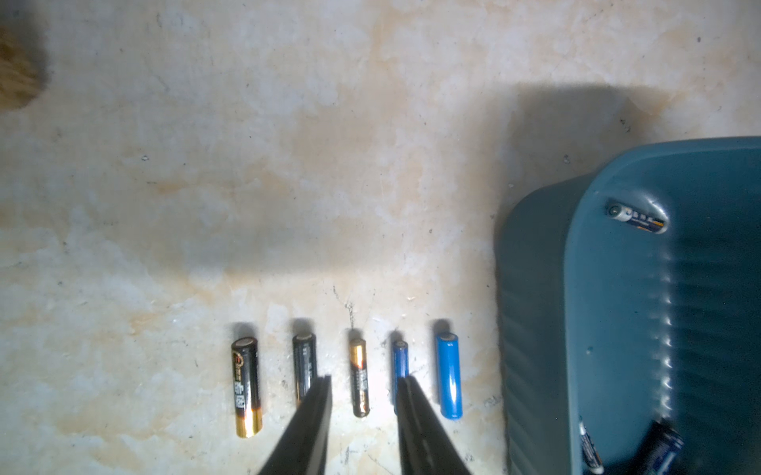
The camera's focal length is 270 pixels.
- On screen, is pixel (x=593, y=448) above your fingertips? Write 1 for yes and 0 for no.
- 0.
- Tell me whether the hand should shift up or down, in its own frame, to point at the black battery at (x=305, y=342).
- Go down.
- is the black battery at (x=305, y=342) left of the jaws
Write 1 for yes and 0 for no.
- 1
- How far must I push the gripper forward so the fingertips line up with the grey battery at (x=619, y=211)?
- 4.2 in ahead.
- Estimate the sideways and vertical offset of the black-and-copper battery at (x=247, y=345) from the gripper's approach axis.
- You'd move 2.7 in left and 1.1 in down.
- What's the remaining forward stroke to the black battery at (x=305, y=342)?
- Roughly 1.9 in.
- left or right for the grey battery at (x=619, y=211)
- The answer is right.
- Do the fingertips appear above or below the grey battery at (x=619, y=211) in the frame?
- The fingertips appear below the grey battery at (x=619, y=211) in the frame.
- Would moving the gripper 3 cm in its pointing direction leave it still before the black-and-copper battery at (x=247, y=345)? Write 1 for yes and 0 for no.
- 1
